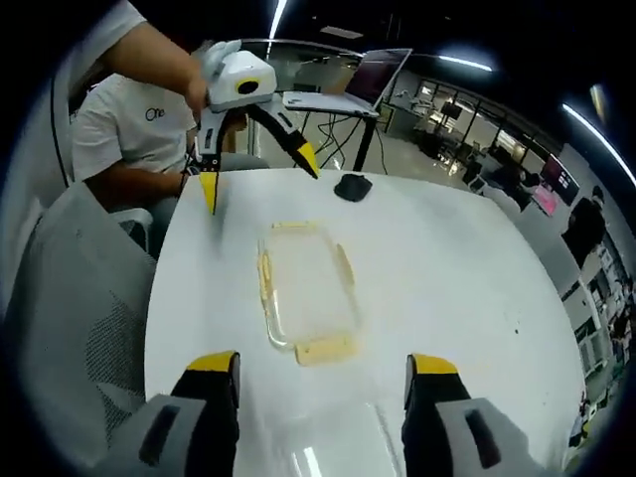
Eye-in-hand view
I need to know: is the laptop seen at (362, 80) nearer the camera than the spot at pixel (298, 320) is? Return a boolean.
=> false
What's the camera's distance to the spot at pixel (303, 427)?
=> I'd estimate 0.146 m.
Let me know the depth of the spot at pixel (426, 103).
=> 3.549 m, roughly.
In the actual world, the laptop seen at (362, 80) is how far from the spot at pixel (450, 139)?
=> 4.411 m
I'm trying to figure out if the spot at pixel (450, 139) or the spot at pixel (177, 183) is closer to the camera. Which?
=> That would be the spot at pixel (177, 183).
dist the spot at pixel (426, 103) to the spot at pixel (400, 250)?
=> Estimated: 5.327 m.
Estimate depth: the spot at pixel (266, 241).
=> The depth is 0.293 m.
